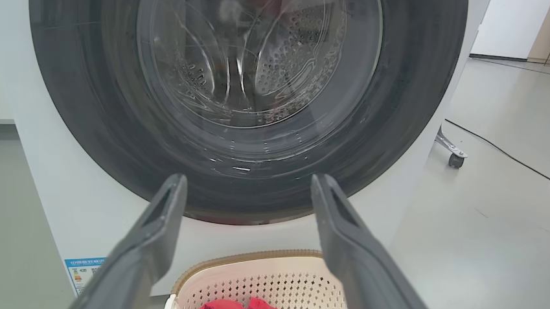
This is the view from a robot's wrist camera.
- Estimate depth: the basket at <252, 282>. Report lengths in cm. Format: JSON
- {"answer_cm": 53.6}
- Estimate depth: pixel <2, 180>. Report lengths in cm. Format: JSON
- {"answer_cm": 80.6}
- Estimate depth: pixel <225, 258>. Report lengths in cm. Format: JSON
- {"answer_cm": 51.4}
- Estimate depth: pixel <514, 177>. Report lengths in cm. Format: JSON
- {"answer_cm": 133.1}
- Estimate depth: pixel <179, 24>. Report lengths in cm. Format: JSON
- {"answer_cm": 38.7}
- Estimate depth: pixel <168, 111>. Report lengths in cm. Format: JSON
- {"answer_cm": 41.3}
